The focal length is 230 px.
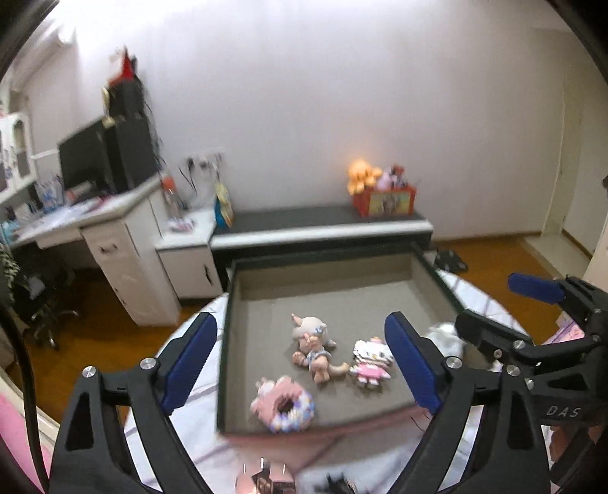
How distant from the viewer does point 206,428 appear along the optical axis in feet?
0.565

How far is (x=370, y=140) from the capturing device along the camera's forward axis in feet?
3.924

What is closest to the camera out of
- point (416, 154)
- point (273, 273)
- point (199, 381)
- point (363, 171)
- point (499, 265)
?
point (199, 381)

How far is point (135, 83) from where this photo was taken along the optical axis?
2.396ft

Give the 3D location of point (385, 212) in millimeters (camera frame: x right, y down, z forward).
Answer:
(476, -208, 1215)

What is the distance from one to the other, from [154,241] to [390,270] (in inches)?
42.84

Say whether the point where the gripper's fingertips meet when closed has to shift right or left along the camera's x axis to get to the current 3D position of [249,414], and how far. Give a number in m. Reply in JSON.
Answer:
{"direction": "left", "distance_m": 0.049}

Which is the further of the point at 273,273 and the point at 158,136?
the point at 158,136

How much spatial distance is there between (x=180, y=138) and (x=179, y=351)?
134.8cm

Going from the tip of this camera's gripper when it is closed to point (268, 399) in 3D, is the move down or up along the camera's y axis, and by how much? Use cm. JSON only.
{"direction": "down", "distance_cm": 10.2}

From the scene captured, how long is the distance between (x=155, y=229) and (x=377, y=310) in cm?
111.9

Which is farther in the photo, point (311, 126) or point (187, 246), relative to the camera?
point (311, 126)

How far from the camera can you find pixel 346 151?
1.224 metres

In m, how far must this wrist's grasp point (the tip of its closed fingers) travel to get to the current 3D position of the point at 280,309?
0.189

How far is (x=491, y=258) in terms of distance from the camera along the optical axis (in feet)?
4.763

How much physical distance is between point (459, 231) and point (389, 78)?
1.314 m

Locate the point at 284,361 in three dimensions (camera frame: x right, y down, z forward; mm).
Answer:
(-16, 126, 244)

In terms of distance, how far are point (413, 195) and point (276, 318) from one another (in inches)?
46.10

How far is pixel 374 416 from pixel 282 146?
1257 mm

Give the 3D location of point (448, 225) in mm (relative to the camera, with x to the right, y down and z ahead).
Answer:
(1172, -193, 1559)

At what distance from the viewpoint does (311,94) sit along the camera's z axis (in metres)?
1.035

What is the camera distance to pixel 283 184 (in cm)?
130.2

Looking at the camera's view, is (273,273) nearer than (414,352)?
No

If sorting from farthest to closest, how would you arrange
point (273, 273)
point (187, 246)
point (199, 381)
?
1. point (187, 246)
2. point (273, 273)
3. point (199, 381)

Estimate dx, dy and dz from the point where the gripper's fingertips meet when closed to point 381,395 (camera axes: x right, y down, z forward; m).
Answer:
(0.087, 0.116, 0.069)

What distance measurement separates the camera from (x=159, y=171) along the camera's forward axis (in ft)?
3.630

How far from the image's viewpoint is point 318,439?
168 millimetres
